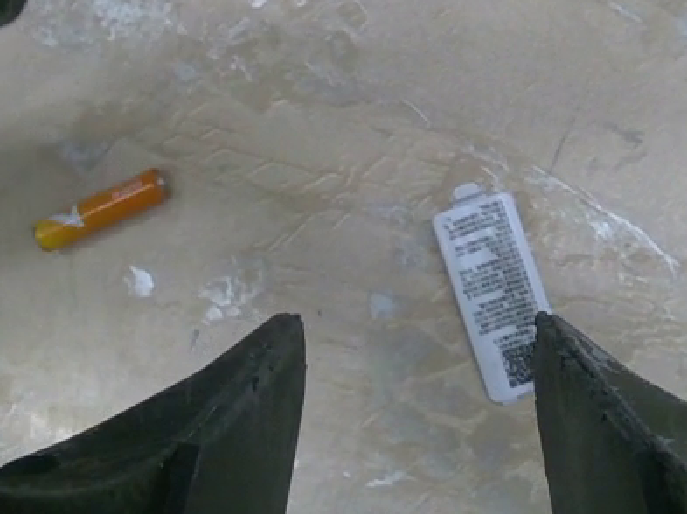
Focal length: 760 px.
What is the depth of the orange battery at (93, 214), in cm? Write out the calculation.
Actual size ≈ 4.6 cm
Edge pixels: (36, 241), (165, 182)
Apparent size = sqrt((165 - 36)^2 + (241 - 182)^2) = 142 px
Distance from the camera = focal length * actual size / apparent size = 760 * 4.6 / 142 = 24.6 cm
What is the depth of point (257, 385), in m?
0.10
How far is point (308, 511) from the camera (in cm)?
21.7
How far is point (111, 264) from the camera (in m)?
0.24
